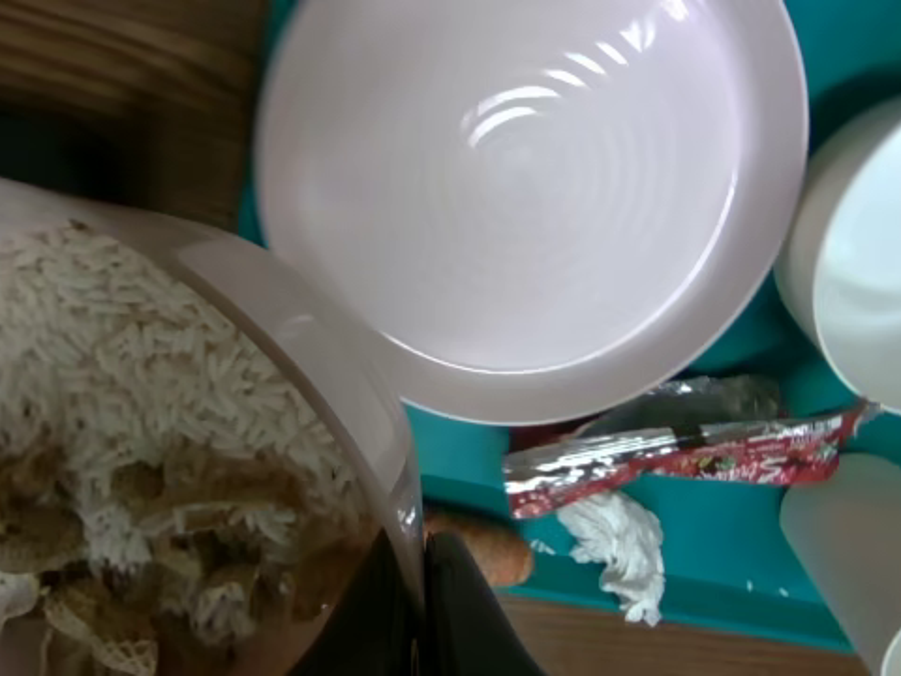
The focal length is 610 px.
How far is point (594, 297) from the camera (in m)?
0.237
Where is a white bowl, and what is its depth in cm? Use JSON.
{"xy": [534, 156], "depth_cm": 21.6}
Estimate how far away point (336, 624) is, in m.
0.063
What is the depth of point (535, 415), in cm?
24.3
